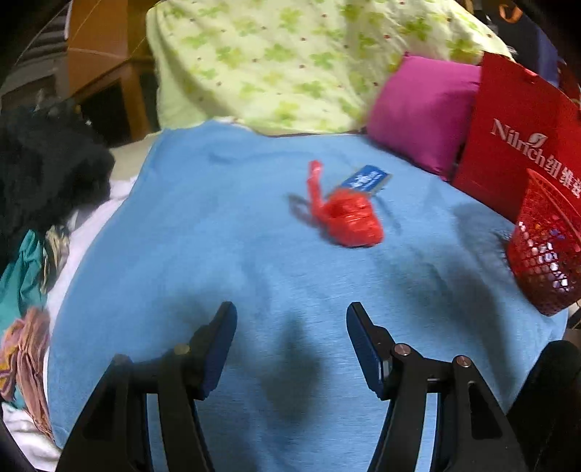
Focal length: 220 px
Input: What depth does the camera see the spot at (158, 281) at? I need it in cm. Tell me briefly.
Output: I'd estimate 24 cm.
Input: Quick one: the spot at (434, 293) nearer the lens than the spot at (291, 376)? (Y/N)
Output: N
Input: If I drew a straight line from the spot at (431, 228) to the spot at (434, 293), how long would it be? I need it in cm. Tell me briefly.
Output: approx 12 cm
